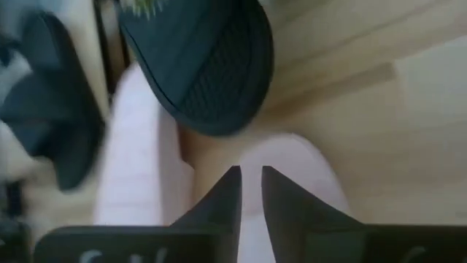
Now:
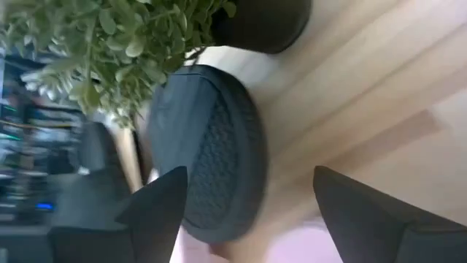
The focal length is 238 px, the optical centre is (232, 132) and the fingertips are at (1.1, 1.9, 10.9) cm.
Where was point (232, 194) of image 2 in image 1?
[232, 106]
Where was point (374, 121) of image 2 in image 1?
[351, 65]
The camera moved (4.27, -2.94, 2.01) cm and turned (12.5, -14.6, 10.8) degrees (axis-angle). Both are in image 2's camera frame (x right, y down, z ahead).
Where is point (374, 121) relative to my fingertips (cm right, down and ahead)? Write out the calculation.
In image 1: (351, 65)
Lens distortion: small
With the camera's turn undone = (351, 65) rotated by (-12.5, 14.6, -10.8) degrees = (418, 83)
Disparity in x = 418 - 374 = 44 px
Pixels from centre = 418 - 232 = 186 px
Depth = (focal length * move right - pixels from centre * move ahead) / disparity = (238 * 4.27 - 186 * 2.01) / 44 = (1016.26 - 373.86) / 44 = 642.4 / 44 = 14.6 cm
Right of the camera = (x - centre x) * depth / focal length = (374 - 232) * 14.6 / 238 = 8.7 cm
Down from the camera = (y - centre y) * depth / focal length = (121 - 132) * 14.6 / 238 = -0.7 cm
Offset = (right, down, depth) - fingertips = (8.7, -0.7, 14.6) - (1.1, 1.9, 10.9) = (7.6, -2.6, 3.7) cm
If I closed now, would that point be between the fingertips? no
